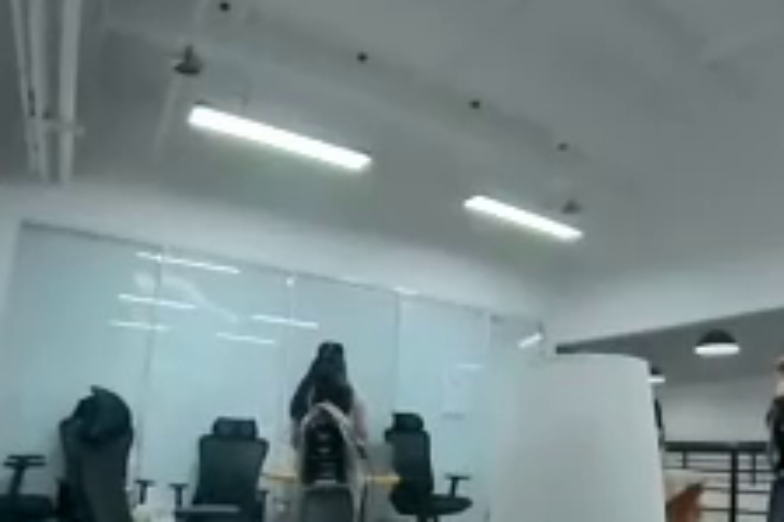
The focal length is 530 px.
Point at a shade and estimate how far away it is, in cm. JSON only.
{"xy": [575, 506], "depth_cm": 37.7}
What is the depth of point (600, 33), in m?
3.13
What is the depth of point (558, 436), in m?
0.40
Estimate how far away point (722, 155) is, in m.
4.28
